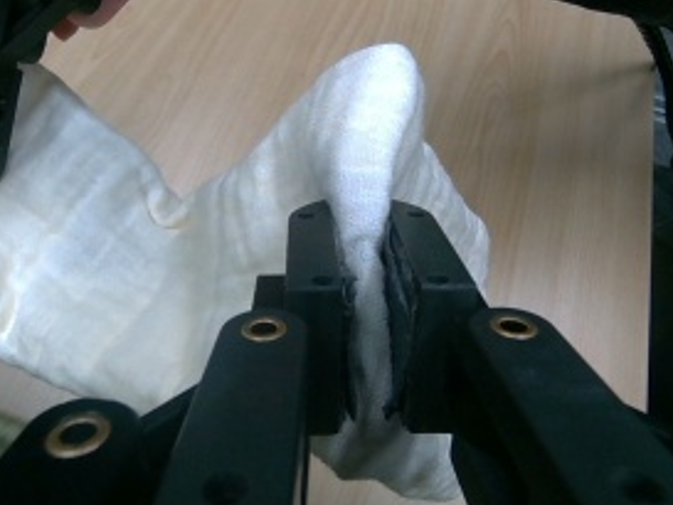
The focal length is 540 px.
Prompt: Which sits closer to the camera, point (3, 422) or point (70, 151), in this frame?
Response: point (70, 151)

Prompt: Which sits closer to the camera, point (338, 397) or point (262, 16), in this frame?
Response: point (338, 397)

Prompt: Distance, point (388, 353) to point (368, 328), in cm? Leave out the unit.
Response: 0.6

Prompt: How far is point (301, 230) from where the picture was taken, in cm? Leave out the unit.
Response: 10.0

Prompt: how far away is point (368, 328) from the camera in this shot
In cm, please. Leave out the unit.
Response: 9.6

